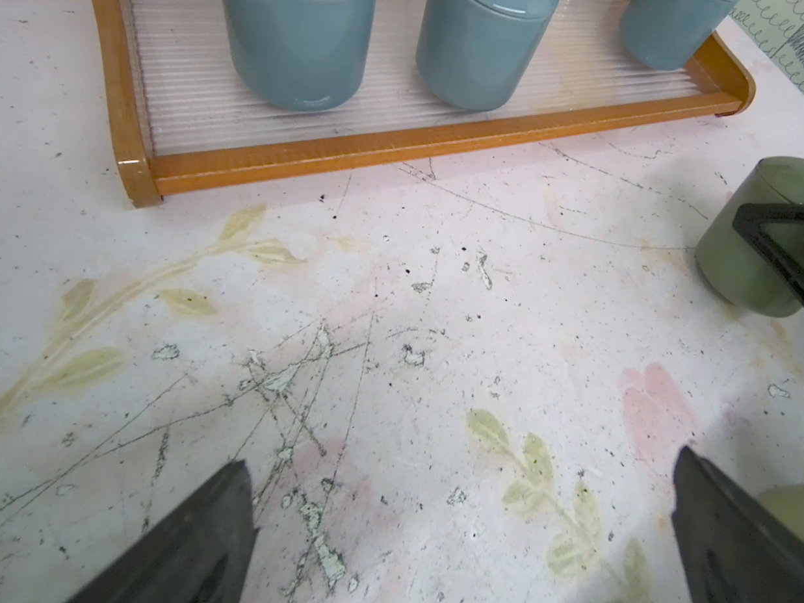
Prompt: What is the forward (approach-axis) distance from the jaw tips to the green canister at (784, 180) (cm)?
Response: 19

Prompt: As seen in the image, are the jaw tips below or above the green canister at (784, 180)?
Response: Below.

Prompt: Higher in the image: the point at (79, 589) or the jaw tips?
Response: The jaw tips.

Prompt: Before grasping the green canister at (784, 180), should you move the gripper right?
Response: Yep.

